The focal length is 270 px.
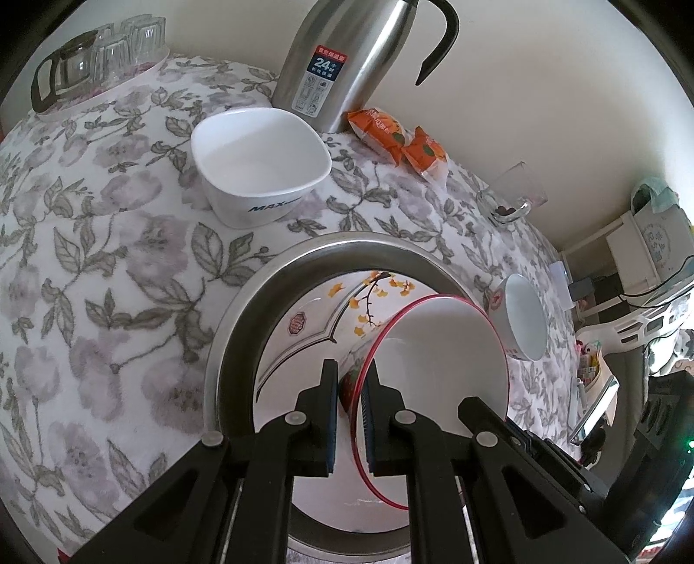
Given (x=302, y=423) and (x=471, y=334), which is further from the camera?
(x=471, y=334)

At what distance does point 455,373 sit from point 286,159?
0.234 metres

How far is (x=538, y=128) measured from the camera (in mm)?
342

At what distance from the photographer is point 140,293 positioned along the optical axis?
0.521 ft

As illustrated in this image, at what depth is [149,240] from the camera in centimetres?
17.2

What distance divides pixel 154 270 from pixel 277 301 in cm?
11.5

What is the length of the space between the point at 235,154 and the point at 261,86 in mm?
193

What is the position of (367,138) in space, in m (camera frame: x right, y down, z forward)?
(0.028, -0.212, 0.308)

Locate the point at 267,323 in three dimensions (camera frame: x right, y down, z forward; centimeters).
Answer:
(-4.3, 1.4, 14.2)

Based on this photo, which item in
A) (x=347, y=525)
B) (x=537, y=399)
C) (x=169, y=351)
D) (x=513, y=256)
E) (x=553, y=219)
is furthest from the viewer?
(x=553, y=219)

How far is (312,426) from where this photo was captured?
0.255 feet

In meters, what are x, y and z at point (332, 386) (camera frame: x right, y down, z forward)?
(-0.005, 0.034, 0.098)

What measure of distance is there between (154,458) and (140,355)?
7.6cm

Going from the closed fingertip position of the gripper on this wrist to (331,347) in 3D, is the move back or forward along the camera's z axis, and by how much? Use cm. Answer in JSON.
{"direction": "forward", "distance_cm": 4.6}

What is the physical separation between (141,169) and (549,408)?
0.656 meters

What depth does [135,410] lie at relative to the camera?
0.131 m

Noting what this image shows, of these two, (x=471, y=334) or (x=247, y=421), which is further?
(x=471, y=334)

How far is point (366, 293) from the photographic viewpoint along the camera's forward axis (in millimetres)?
189

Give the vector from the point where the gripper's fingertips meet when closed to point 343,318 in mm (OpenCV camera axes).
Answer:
(-1, -21, 53)

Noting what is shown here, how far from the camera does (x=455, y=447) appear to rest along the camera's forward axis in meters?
0.069

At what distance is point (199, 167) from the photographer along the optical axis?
0.481 feet

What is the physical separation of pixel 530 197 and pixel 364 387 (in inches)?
16.25

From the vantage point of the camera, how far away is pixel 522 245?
1.468 ft

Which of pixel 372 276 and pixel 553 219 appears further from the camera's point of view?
pixel 553 219

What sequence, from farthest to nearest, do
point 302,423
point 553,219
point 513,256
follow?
point 553,219
point 513,256
point 302,423

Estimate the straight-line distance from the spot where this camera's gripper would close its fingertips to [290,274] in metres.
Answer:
0.064

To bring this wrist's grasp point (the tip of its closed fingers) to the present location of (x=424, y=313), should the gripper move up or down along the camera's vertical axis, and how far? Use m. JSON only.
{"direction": "up", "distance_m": 0.026}
